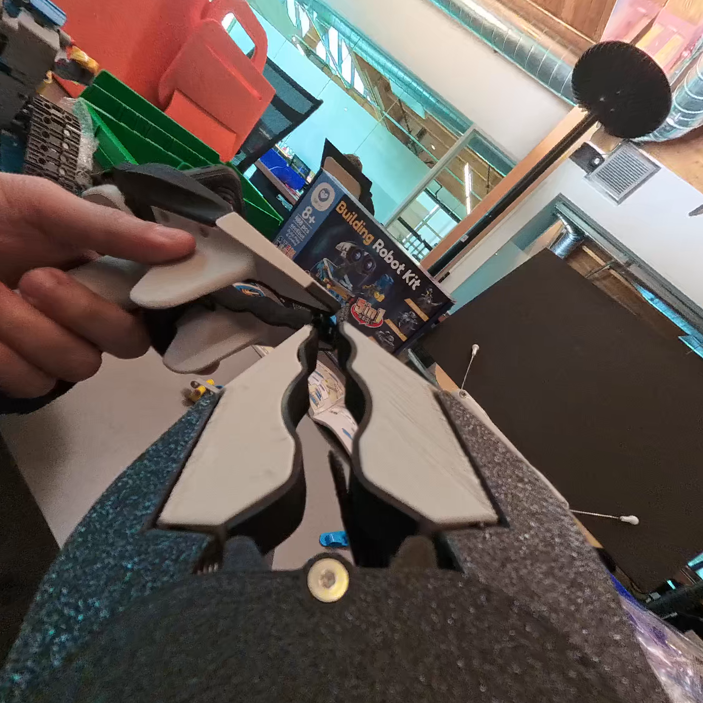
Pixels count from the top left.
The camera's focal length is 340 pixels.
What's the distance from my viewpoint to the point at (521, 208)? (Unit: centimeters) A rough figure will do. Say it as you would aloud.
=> Three hundred sixty-six centimetres.
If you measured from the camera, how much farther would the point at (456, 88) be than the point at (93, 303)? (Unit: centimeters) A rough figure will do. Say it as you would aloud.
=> Three hundred sixty-three centimetres.
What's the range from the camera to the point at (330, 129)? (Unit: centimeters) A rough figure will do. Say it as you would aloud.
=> Four hundred forty-two centimetres.
